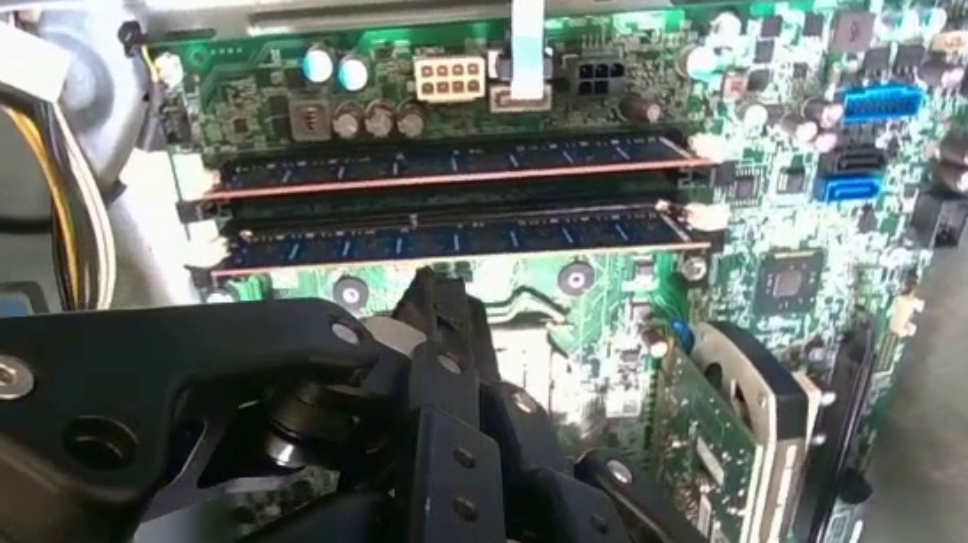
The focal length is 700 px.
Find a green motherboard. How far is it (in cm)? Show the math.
Position in the image: (818, 105)
Opposite edges: (213, 276), (935, 230)
Size in pixels = sqrt((935 - 213)^2 + (276 - 230)^2) = 723 px
Actual size ≈ 22.2 cm
Depth = focal length * actual size / size in pixels = 700 * 22.2 / 723 = 21.5 cm
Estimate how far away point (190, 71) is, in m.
0.198
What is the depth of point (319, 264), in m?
0.192
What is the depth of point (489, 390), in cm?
12.6
